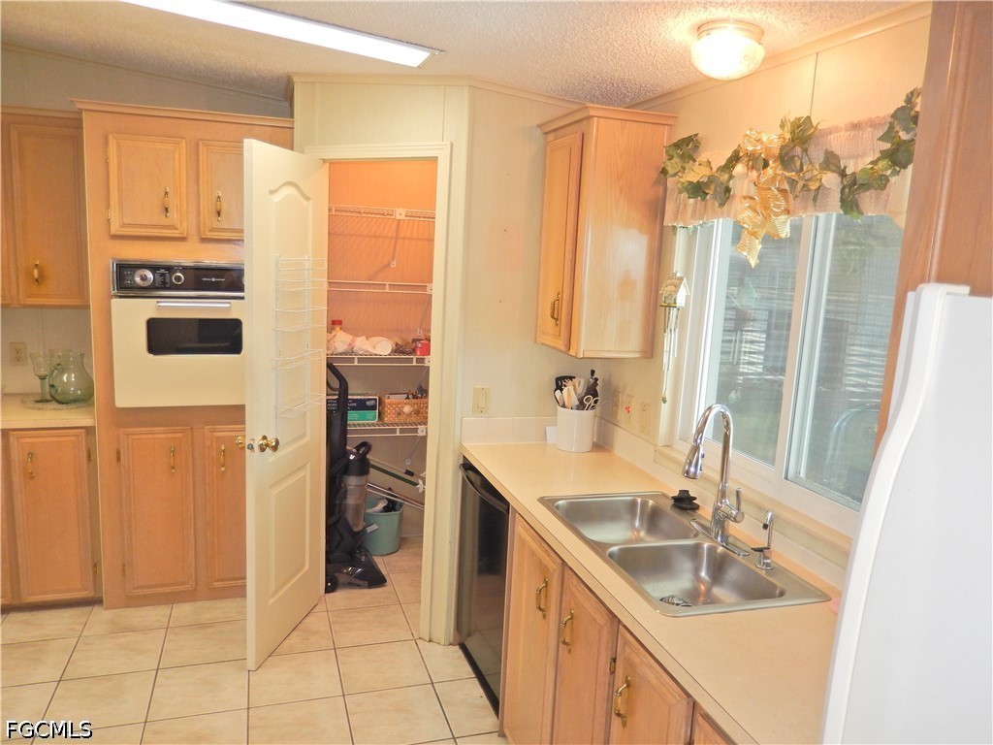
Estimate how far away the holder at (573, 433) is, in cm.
295.9
